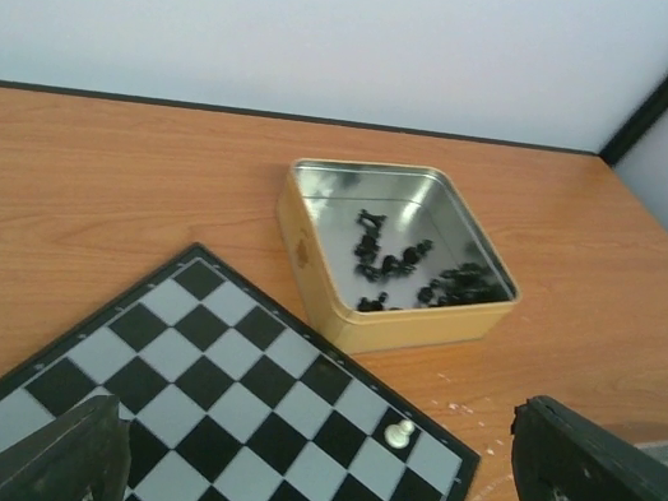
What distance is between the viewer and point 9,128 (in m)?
0.46

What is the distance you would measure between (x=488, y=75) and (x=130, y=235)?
0.53 meters

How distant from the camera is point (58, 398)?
299mm

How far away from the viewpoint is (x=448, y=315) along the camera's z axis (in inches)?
16.20

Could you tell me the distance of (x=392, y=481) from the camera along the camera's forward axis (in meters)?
0.34

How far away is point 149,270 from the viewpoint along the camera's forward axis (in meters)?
0.40

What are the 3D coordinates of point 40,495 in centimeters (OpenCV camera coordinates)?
(-4.2, 3.5, 7.0)

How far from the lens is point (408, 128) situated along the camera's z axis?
73.7 centimetres

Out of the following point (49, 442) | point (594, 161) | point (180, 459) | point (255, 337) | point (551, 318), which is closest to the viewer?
point (49, 442)

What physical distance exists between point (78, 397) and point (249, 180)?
0.28 meters

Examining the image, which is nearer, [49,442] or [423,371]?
[49,442]

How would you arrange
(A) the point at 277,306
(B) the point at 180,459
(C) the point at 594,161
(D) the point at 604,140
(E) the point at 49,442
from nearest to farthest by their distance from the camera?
(E) the point at 49,442 < (B) the point at 180,459 < (A) the point at 277,306 < (C) the point at 594,161 < (D) the point at 604,140

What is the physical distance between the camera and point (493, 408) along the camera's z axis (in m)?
0.43

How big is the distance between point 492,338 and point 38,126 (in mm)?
485

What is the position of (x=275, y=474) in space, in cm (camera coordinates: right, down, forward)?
(-3.7, 14.2, 31.3)

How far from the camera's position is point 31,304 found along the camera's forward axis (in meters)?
0.35

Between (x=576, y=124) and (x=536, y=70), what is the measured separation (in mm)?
164

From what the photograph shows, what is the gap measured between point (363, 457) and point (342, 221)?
247mm

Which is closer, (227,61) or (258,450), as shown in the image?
(258,450)

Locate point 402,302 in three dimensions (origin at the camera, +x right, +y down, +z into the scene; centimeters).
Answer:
(6.3, 4.9, 47.0)

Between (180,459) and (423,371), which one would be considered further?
(423,371)

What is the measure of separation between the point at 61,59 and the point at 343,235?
36.1cm

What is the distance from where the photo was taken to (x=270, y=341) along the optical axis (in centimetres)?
37.9
